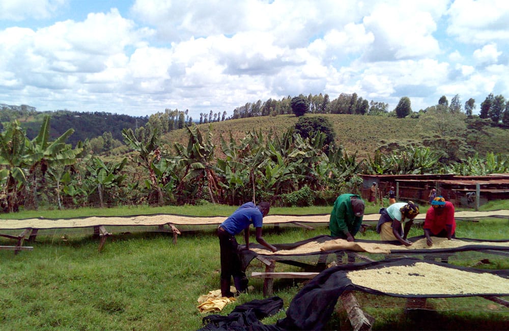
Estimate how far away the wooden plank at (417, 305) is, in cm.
381.6
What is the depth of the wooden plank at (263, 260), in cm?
519.5
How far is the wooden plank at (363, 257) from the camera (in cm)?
509.0
